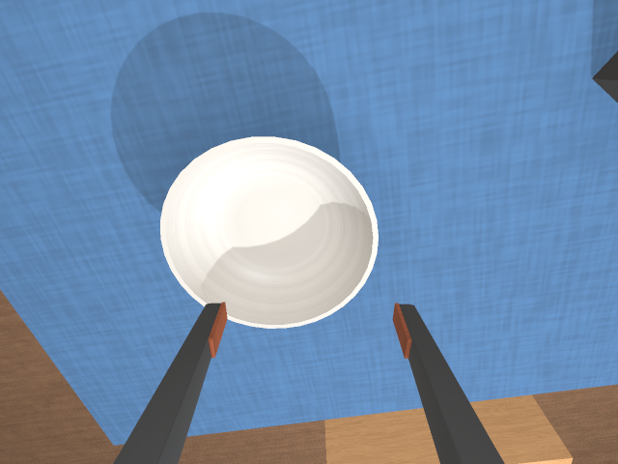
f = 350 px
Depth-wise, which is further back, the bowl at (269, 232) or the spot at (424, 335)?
the bowl at (269, 232)

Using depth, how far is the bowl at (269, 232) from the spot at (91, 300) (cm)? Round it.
about 14 cm

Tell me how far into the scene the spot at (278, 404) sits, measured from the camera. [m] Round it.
about 0.30 m

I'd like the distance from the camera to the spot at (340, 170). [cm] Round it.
about 17 cm

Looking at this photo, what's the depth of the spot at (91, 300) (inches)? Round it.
about 10 in

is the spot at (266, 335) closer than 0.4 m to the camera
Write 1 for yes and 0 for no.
1

